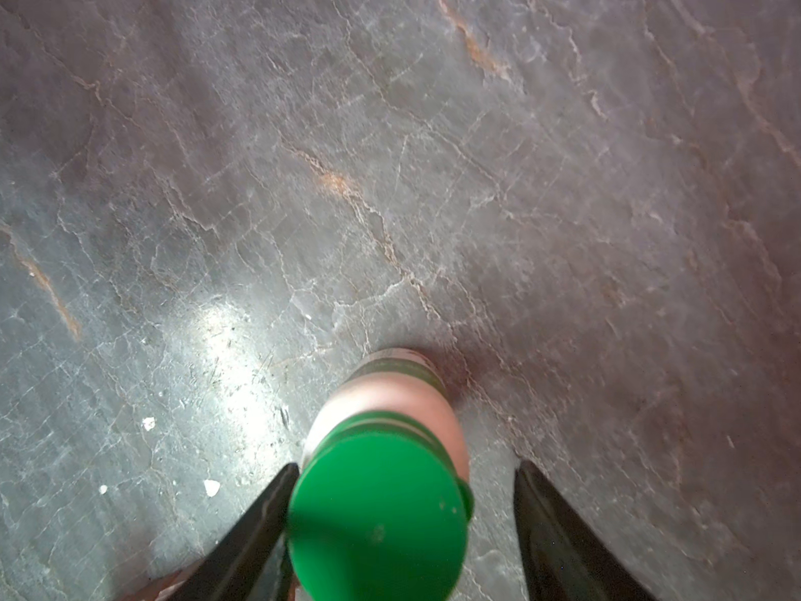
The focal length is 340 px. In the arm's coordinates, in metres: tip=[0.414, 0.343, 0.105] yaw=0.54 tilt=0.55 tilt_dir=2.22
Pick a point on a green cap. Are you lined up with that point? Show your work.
Green cap: at (379, 503)
Where the gripper would land: (399, 486)
Error right in the image ≈ -0.002 m
Error up in the image ≈ 0.006 m (measured in the arm's xy plane; from this camera angle, the point appears below the landing spot)
Image right, in the arm's axes = (cos(yaw), sin(yaw)) = (cos(0.54), sin(0.54)) = (0.858, 0.514)
Image up, in the arm's axes = (-sin(yaw), cos(yaw)) = (-0.514, 0.858)
Move = error right × image right + error up × image up = -0.002 × (0.858, 0.514) + 0.006 × (-0.514, 0.858) = (-0.005, 0.004) m
Goal = tip + move = (0.414, 0.343) + (-0.005, 0.004) = (0.409, 0.347) m
Distance to move = √((-0.005)² + 0.004²) = 0.006 m
Lined up (within 0.02 m)? 0.006 < 0.02, so yes
